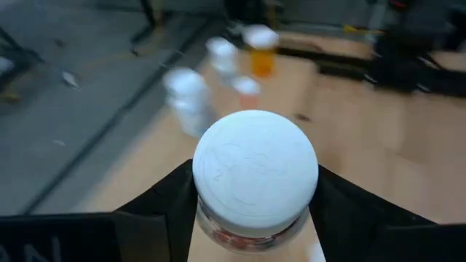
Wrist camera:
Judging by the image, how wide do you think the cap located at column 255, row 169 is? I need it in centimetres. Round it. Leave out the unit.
4
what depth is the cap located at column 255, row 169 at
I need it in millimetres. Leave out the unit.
83
